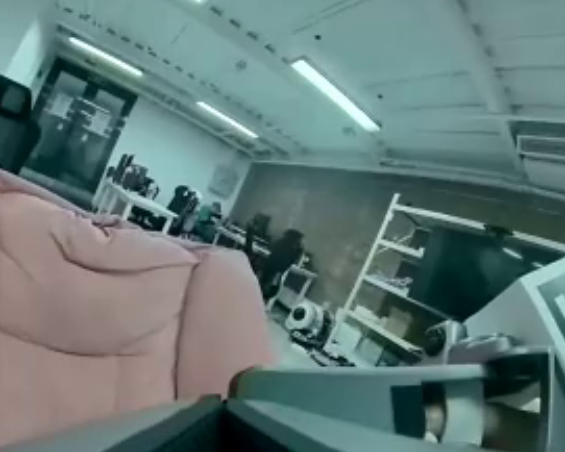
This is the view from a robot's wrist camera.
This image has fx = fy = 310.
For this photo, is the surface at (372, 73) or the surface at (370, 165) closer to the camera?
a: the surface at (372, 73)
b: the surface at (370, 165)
a
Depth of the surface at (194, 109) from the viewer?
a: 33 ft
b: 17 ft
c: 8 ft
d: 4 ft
b
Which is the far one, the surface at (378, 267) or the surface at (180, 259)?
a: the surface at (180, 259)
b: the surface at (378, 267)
b
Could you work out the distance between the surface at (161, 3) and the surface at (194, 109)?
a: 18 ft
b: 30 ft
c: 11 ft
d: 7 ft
d
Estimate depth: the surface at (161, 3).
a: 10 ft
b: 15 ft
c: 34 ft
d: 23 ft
a
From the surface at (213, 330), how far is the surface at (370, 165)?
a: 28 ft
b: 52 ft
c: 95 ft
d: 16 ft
d
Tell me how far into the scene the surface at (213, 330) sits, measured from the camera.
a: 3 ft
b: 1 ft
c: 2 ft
c
